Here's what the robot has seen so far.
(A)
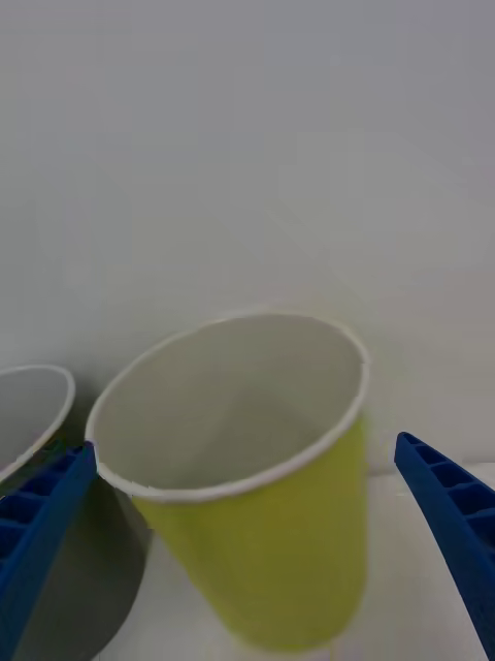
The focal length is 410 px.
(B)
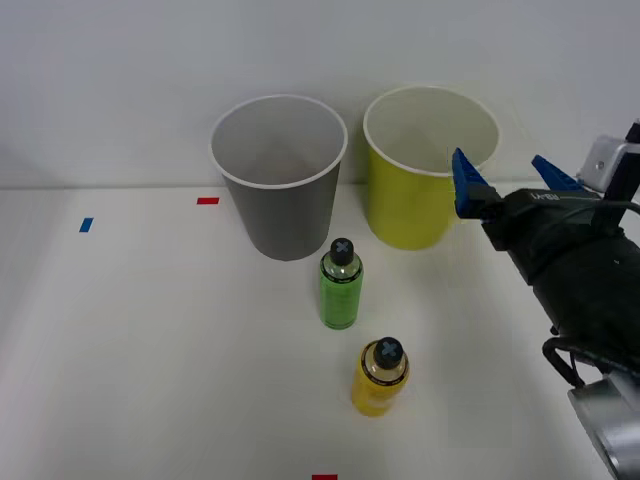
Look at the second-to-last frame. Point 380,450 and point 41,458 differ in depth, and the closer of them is point 41,458.
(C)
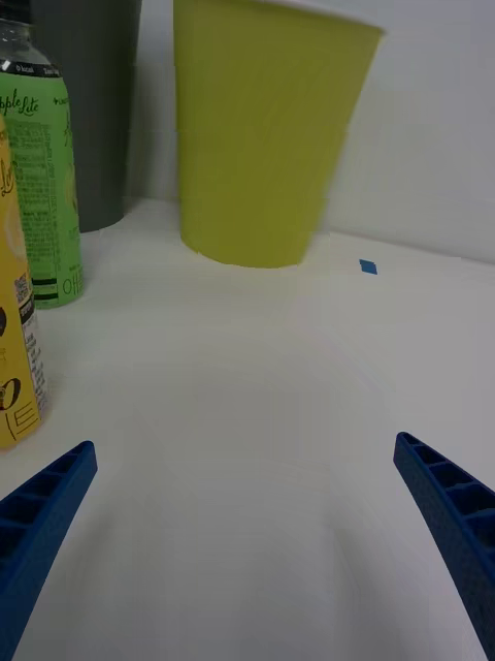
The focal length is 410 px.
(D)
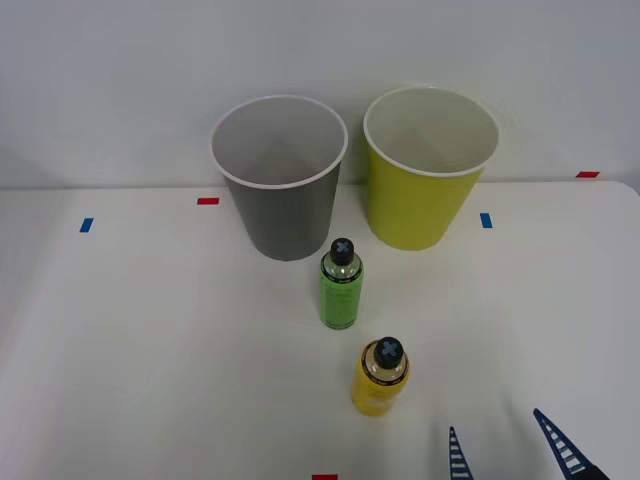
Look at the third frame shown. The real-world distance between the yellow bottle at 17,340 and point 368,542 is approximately 196 mm.
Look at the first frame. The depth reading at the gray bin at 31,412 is 417 mm.
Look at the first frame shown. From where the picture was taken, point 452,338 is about 366 mm away.
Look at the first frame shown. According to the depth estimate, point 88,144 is 311 mm from the camera.
